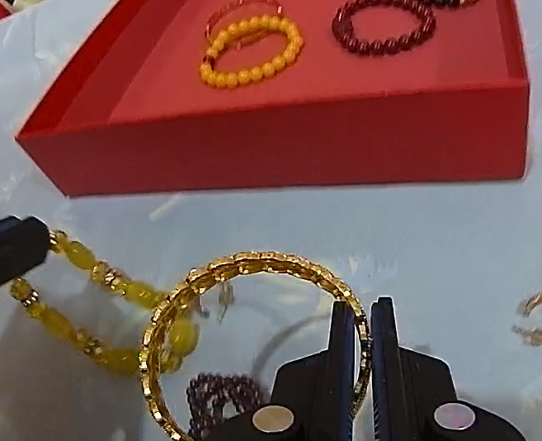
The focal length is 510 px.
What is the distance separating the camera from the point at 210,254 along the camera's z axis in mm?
216

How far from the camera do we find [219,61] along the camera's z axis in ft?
1.006

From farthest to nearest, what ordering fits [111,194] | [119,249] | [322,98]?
[111,194] → [119,249] → [322,98]

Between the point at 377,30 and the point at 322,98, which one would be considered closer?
the point at 322,98

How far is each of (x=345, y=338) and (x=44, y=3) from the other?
1.581 ft

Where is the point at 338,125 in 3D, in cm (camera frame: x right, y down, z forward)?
(2.4, -3.4, 18.1)

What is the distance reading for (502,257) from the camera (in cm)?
16.8

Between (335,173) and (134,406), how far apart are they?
0.403ft

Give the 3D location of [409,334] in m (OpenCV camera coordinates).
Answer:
(0.046, 0.039, 0.165)

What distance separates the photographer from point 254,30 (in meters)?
0.313

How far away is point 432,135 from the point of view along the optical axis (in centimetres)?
17.4

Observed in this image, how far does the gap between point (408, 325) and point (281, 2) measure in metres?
0.251

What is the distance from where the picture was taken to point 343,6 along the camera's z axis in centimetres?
29.3

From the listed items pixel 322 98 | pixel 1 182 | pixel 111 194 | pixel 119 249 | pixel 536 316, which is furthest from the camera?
pixel 1 182

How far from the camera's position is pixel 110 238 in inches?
9.61

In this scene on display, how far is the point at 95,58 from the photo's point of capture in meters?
0.293

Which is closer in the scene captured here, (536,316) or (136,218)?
(536,316)

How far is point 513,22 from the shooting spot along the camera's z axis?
0.601ft

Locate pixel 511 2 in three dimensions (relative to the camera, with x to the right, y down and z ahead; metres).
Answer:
(0.096, -0.090, 0.180)

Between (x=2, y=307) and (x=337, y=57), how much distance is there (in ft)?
0.749

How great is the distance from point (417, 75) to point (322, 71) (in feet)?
0.176

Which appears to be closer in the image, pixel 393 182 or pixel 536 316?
pixel 536 316

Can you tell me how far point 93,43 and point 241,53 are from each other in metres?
0.094
